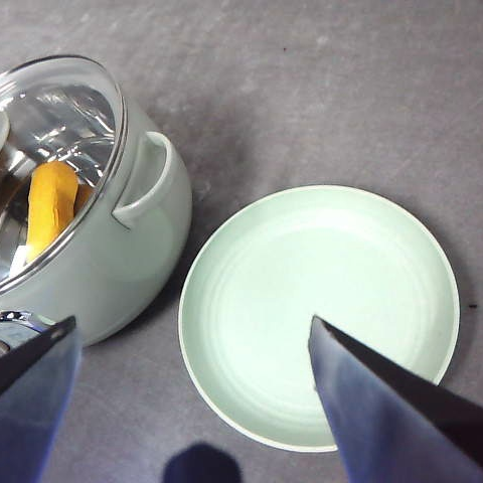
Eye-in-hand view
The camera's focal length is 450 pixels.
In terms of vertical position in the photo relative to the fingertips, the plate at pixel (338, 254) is further up.
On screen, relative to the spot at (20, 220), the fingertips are lower.
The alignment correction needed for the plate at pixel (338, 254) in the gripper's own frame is 4 inches right and 3 inches down.
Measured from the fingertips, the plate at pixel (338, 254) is 10 inches away.
